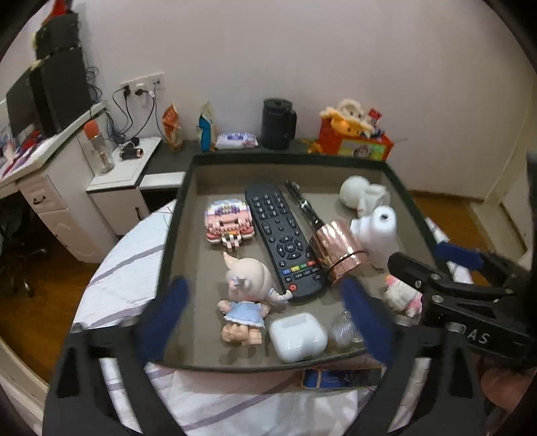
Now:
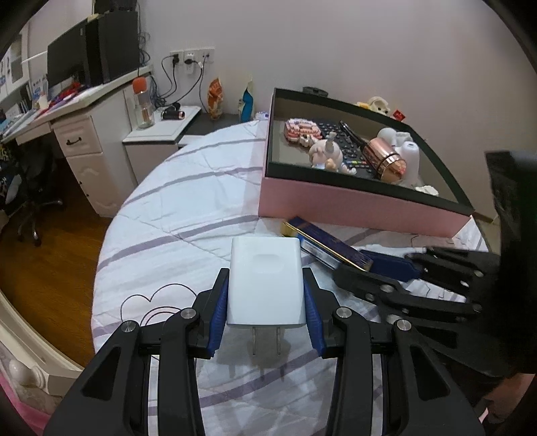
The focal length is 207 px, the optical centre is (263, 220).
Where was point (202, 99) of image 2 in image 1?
[161, 129]
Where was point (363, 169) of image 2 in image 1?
[308, 277]
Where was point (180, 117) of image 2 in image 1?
[138, 156]
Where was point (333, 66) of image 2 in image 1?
[295, 71]
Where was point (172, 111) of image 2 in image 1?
[130, 149]
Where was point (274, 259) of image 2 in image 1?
out of view
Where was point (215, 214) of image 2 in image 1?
hidden
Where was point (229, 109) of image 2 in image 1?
[189, 136]
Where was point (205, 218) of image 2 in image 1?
hidden
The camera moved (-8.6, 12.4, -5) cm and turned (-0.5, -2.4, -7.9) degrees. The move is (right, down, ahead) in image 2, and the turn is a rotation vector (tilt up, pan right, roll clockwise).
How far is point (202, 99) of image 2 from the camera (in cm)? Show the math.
Same point in image 1: (161, 129)
Lens distortion: too large to triangulate
Estimated depth ≈ 97.1 cm
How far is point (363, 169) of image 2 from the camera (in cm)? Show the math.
Same point in image 1: (308, 277)
Lens distortion: too large to triangulate
Estimated depth ≈ 23.8 cm
